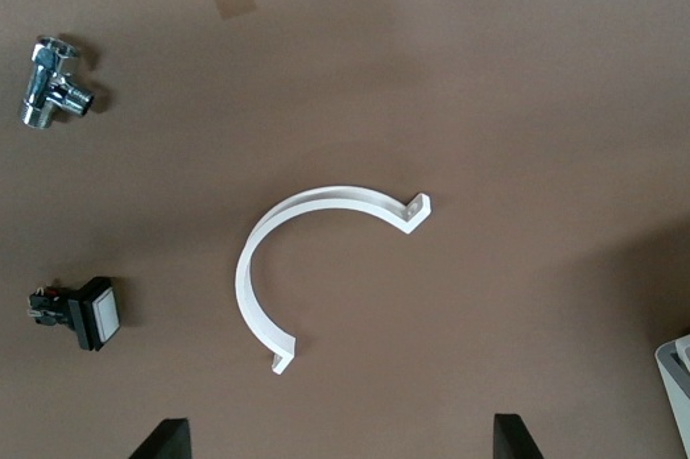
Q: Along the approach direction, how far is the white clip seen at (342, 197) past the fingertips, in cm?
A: 22.6
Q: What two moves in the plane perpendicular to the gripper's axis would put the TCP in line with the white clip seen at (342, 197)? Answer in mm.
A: 16 to the left, then 69 up
